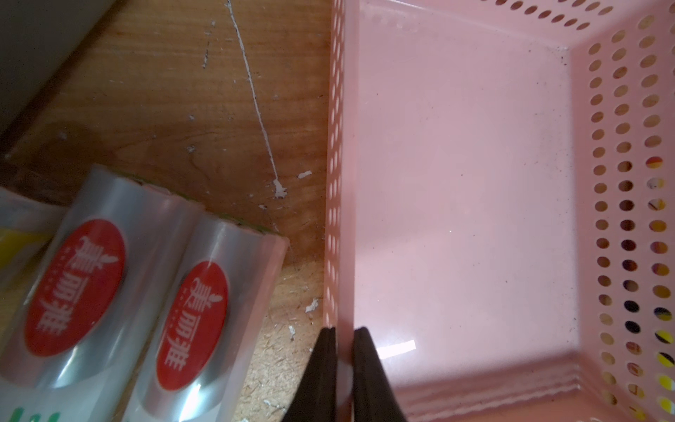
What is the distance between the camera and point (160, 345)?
~0.104m
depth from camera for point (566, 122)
~0.215m
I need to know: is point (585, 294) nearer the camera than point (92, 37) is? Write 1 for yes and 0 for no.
0
